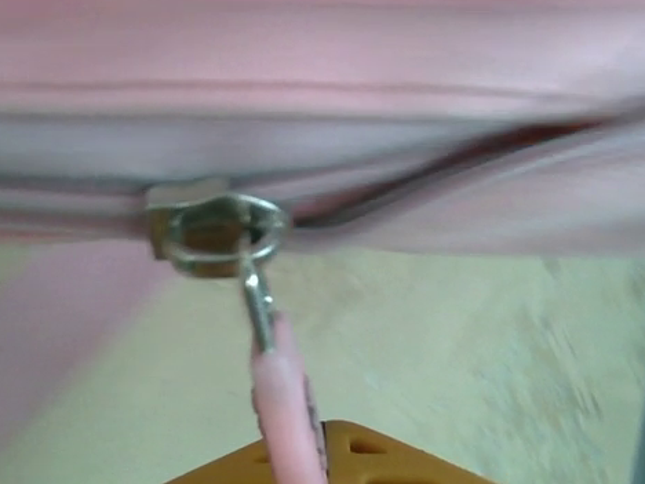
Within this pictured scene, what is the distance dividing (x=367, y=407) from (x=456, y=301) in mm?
96

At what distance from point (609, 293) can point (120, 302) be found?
389 mm

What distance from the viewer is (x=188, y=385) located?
0.595 feet

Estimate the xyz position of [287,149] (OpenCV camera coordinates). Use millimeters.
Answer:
(-5, -13, 74)

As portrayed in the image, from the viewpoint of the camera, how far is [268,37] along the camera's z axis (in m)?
0.069

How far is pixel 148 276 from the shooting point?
0.188m

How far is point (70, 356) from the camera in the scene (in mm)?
162

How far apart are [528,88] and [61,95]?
0.061m

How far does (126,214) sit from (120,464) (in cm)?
11.1

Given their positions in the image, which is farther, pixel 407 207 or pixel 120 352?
pixel 120 352

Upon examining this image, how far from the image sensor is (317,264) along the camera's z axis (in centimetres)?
24.2

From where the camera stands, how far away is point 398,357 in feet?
0.822

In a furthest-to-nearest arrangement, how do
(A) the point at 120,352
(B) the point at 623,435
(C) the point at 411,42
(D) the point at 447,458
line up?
(B) the point at 623,435, (D) the point at 447,458, (A) the point at 120,352, (C) the point at 411,42

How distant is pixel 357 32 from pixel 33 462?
14.2 cm

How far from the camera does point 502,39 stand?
0.073m

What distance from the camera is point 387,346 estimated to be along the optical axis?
249mm

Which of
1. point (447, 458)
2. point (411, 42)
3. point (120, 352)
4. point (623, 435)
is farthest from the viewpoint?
point (623, 435)

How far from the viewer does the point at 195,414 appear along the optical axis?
0.179 m

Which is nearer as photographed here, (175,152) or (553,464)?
(175,152)

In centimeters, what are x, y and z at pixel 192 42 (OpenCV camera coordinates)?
(-1.6, -2.5, 6.8)

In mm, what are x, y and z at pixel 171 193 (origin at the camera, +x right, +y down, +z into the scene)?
(-21, -7, 74)

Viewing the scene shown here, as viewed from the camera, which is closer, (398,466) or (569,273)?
(398,466)

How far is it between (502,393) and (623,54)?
245 mm
